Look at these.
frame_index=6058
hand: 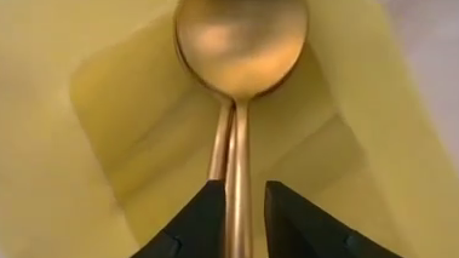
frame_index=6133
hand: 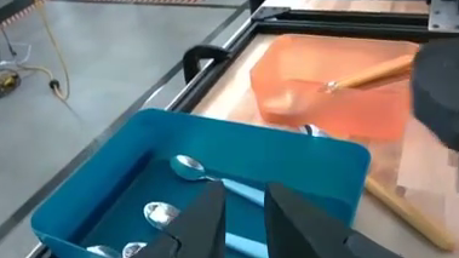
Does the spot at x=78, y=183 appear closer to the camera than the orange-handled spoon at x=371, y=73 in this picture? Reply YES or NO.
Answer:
YES
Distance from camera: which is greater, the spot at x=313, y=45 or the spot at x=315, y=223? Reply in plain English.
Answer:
The spot at x=313, y=45 is more distant.
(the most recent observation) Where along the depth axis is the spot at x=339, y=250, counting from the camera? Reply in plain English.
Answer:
6.8 centimeters from the camera.
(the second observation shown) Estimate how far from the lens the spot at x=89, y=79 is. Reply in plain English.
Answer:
The spot at x=89, y=79 sits about 253.2 centimeters away.
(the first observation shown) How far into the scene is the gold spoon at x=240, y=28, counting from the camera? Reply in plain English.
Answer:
Looks like 13.9 centimeters.
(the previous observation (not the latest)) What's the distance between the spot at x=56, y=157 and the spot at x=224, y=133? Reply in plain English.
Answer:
It's about 8.7 centimeters.
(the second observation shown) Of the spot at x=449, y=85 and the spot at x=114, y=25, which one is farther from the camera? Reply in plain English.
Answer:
The spot at x=114, y=25 is further.
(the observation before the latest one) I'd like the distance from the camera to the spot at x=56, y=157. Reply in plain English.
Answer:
The depth is 17.9 centimeters.
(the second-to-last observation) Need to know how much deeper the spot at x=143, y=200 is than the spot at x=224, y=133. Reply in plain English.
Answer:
The gap is 3.1 centimeters.
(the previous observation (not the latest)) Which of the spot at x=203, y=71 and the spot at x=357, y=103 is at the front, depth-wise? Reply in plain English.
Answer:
The spot at x=203, y=71 is nearer.
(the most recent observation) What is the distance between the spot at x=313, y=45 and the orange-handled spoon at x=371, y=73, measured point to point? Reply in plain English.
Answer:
My estimate is 10.2 centimeters.
